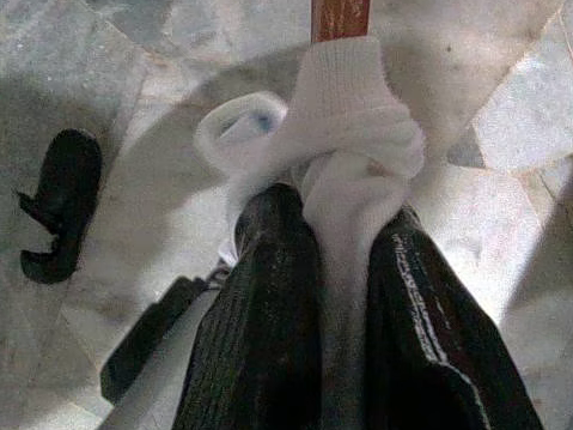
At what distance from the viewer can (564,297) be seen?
0.69 meters

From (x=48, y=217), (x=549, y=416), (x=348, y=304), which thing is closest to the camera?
(x=348, y=304)

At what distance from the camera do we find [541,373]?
705 millimetres

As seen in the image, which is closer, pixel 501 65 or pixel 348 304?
pixel 348 304

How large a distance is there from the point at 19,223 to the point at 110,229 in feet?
0.37

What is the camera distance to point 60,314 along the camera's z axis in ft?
2.10

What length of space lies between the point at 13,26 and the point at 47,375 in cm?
44.8

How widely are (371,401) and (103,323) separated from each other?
63.7cm

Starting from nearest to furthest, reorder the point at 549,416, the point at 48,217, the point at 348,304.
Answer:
1. the point at 348,304
2. the point at 48,217
3. the point at 549,416

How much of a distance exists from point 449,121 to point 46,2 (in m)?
0.54

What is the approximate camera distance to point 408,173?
0.08m

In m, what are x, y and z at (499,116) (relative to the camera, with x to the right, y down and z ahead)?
(0.288, -0.133, 0.653)

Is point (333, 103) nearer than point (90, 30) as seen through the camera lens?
Yes

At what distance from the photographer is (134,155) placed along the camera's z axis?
2.047 feet

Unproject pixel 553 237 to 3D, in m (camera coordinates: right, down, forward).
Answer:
(0.371, 0.031, 0.678)

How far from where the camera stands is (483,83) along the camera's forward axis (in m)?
0.65

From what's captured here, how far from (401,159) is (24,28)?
666 mm

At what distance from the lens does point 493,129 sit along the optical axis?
656 millimetres

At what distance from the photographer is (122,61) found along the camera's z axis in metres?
0.61

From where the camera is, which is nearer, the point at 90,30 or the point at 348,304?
the point at 348,304

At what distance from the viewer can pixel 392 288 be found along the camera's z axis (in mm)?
63

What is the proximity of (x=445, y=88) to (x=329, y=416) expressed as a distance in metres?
0.64

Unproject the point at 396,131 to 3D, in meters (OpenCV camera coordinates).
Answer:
(0.018, -0.014, 0.080)
